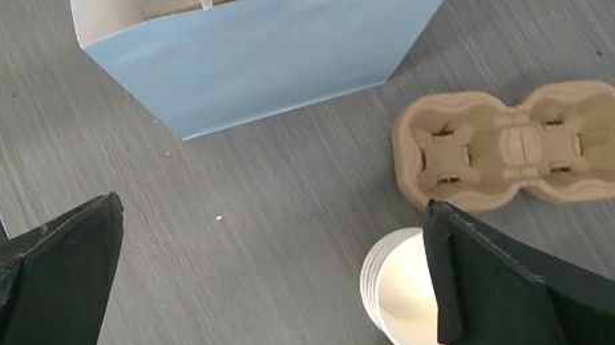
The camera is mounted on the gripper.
Would a small rightward shift of the gripper, as seen by the wrist camera, take it away from or toward the brown pulp cup carrier?
A. toward
B. away from

A. toward

Judged from the camera's view, is the sentence 'the brown pulp cup carrier is not on the gripper's left' false or true?
A. true
B. false

A. true

